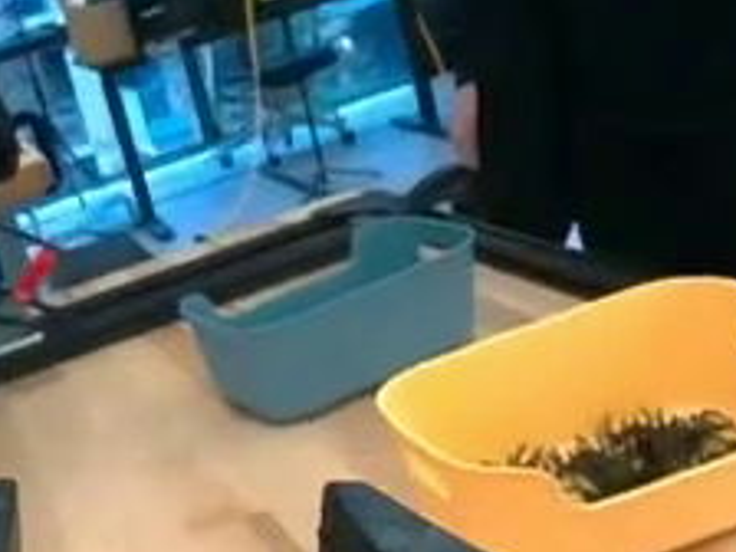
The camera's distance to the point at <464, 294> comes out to 60.8 centimetres.
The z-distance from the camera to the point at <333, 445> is 53.3 centimetres.
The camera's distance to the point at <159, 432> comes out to 58.4 centimetres.
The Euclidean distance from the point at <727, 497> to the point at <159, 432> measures 29.9 centimetres.
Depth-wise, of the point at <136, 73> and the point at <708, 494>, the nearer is the point at <708, 494>.
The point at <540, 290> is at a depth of 67.5 centimetres.
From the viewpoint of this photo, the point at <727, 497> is 39.8 centimetres away.
